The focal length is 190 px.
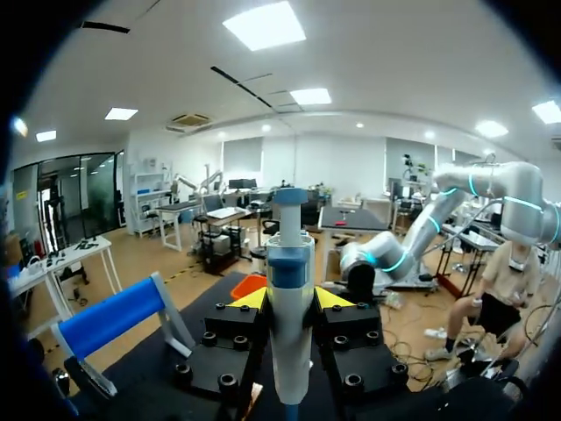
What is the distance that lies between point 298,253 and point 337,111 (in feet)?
12.693

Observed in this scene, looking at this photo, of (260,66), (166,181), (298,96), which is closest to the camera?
(260,66)

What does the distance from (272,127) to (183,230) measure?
3.362 m

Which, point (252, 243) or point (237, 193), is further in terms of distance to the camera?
point (237, 193)

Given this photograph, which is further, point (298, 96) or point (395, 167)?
point (395, 167)

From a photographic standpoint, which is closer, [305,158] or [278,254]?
[278,254]

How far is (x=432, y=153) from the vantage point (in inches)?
155.52

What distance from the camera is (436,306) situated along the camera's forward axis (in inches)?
55.40

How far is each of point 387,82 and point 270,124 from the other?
2.925m

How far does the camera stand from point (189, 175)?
4910 millimetres

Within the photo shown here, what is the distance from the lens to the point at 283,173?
5.361 m

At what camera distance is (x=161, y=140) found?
12.392 ft

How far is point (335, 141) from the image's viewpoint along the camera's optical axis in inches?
185.86

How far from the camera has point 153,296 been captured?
0.282m

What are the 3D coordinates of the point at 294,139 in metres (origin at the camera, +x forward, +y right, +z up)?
(5.043, 0.145, 2.338)

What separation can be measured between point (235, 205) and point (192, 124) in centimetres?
266.4

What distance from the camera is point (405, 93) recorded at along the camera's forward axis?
1905 mm

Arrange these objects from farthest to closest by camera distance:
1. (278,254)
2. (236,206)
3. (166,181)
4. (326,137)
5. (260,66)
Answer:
1. (236,206)
2. (326,137)
3. (166,181)
4. (260,66)
5. (278,254)

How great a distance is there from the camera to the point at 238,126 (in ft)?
13.384

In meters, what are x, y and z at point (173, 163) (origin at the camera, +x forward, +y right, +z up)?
(4.312, -3.243, 1.573)

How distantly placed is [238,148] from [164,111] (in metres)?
3.175

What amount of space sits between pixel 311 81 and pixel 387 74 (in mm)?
1065

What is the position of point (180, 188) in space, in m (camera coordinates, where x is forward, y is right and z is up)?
(4.582, -3.118, 0.899)
